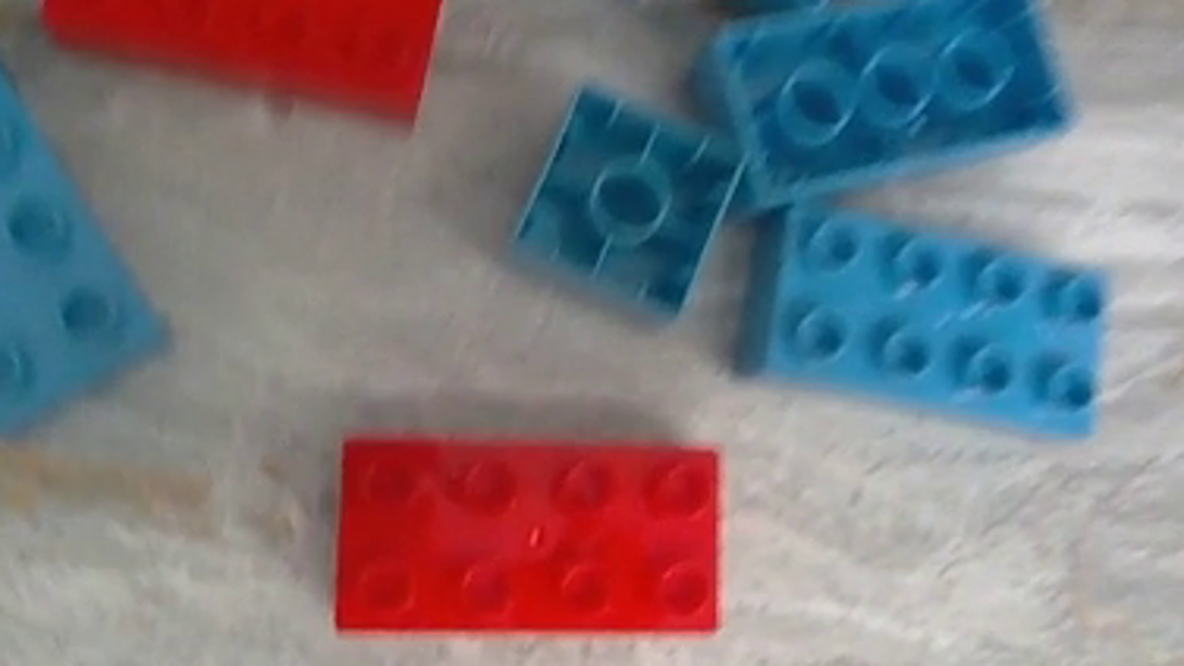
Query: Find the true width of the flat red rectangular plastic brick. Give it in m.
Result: Best guess: 0.03 m.
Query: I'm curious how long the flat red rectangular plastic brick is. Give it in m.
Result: 0.06 m.
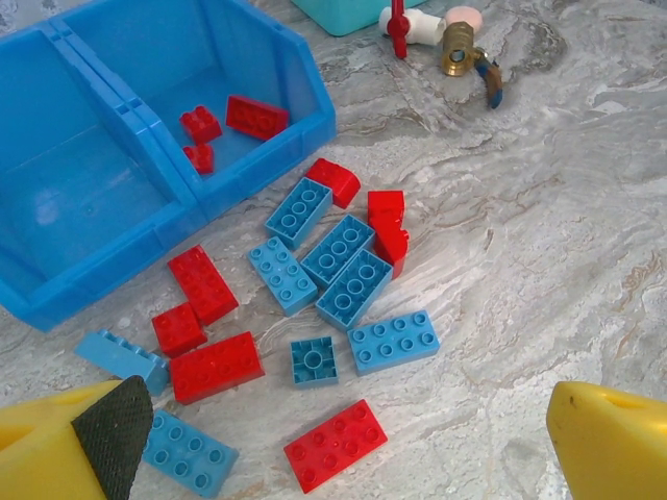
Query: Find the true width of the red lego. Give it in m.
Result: Best guess: 0.03 m.
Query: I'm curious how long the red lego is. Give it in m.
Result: 0.06 m.
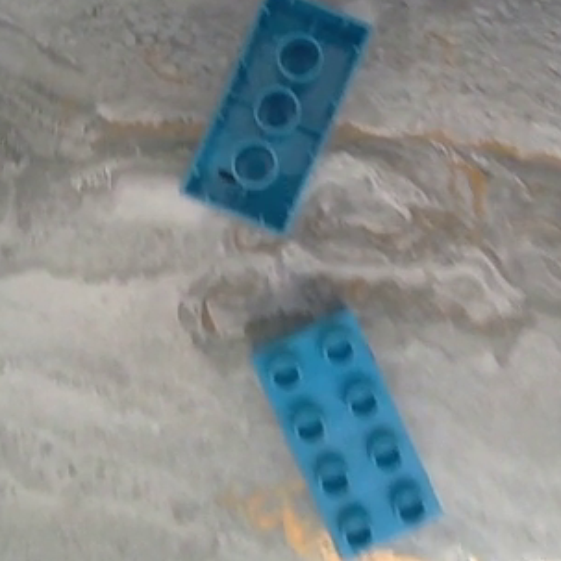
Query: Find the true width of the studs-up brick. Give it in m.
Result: Best guess: 0.03 m.
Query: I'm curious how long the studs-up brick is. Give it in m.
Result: 0.06 m.
